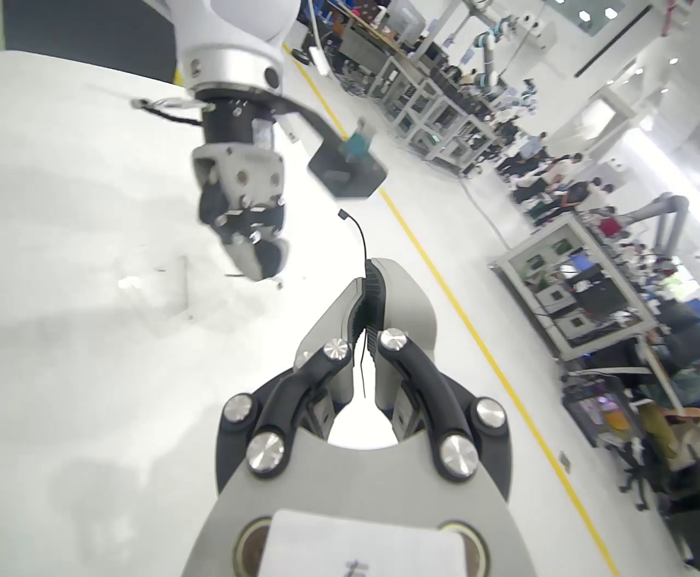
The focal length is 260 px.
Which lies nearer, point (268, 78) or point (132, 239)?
point (268, 78)

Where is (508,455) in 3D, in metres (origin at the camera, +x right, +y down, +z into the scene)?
(0.037, 0.044, 0.059)

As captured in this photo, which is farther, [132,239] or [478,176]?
[478,176]

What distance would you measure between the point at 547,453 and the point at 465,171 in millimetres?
4206

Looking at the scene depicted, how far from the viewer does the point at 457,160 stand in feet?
13.93

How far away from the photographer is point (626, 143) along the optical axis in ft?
13.09

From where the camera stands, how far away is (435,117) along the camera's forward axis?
3615 mm

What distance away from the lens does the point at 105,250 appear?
30.0cm

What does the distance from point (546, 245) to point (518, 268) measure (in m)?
0.34

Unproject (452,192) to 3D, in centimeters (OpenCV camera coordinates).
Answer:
(146.8, -115.9, 377.6)

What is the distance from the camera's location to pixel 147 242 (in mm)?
336

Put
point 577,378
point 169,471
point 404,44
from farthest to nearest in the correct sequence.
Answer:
point 404,44
point 577,378
point 169,471

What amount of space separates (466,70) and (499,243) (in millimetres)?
2898

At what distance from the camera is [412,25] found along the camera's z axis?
364.3 centimetres

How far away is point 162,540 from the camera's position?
19.8cm

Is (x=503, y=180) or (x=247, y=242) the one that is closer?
(x=247, y=242)

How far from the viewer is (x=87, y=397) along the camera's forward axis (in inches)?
8.81

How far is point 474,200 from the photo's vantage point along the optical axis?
164.23 inches

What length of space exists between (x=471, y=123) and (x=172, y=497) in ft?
15.70

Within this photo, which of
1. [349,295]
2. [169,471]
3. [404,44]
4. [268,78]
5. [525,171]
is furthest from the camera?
[525,171]

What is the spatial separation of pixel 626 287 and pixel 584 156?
133.97 inches

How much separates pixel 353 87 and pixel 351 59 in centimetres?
38.3

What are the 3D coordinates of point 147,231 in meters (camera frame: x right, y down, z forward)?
(-0.278, -0.055, 0.342)
